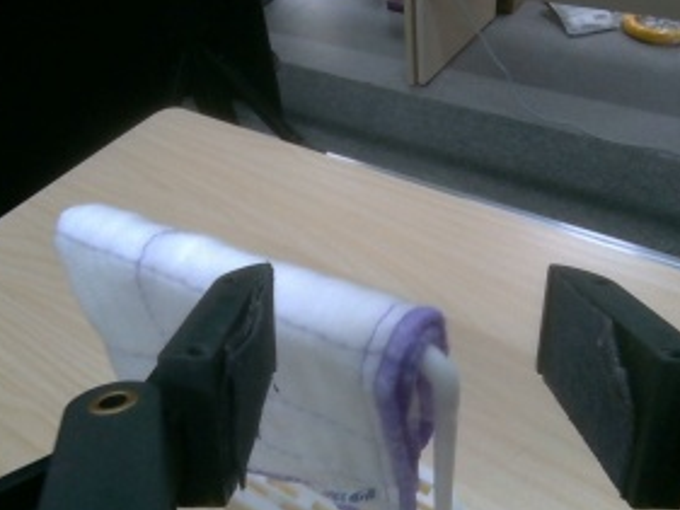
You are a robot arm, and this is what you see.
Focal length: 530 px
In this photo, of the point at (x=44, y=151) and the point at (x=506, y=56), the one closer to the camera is the point at (x=44, y=151).
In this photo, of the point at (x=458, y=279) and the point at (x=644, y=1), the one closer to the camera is the point at (x=458, y=279).
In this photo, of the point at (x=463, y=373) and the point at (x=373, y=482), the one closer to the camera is the point at (x=373, y=482).
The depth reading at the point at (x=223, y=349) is 7.1 centimetres.
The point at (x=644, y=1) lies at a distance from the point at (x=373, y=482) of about 145.0 centimetres.
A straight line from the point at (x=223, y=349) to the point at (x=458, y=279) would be 34.2 centimetres long.
